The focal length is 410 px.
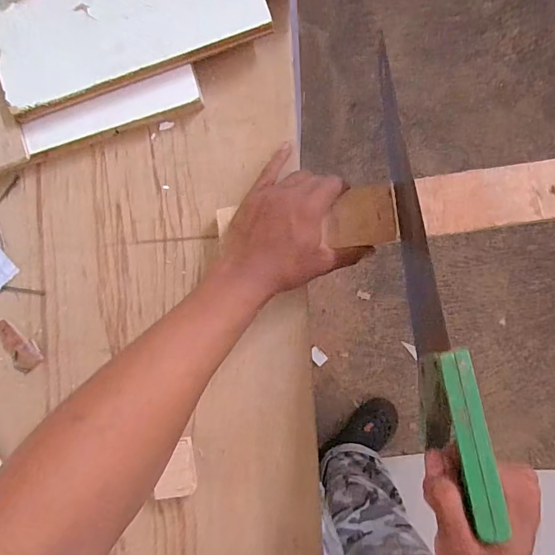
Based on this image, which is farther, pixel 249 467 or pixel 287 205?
pixel 249 467

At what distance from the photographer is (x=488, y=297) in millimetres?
1114

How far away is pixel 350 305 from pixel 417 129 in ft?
1.765

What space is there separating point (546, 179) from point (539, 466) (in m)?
1.036

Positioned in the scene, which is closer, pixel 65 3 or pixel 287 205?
pixel 287 205

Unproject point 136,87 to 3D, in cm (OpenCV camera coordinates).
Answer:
(-14.5, -19.8, 43.4)

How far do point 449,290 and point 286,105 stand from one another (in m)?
0.861

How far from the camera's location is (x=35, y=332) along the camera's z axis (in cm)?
45.4

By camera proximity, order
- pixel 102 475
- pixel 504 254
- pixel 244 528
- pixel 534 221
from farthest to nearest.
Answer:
pixel 504 254
pixel 244 528
pixel 534 221
pixel 102 475

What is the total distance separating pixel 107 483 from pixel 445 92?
1.245 m

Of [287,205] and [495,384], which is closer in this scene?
[287,205]

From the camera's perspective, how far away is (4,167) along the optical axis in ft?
1.453

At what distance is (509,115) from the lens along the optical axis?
3.639 feet

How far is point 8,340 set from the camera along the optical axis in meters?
0.455

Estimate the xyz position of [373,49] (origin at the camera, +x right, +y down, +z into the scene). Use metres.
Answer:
(0.272, -0.643, 1.135)

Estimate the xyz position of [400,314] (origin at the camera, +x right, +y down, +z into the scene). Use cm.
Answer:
(35.2, 10.4, 114.6)

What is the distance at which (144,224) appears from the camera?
44.8 centimetres

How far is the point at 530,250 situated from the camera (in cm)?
109.6

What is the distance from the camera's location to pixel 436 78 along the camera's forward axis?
113.6cm

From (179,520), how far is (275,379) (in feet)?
0.568

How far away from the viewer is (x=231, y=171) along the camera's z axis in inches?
17.12

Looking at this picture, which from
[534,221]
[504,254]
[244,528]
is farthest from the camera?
[504,254]

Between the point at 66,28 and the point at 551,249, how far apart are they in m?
1.205
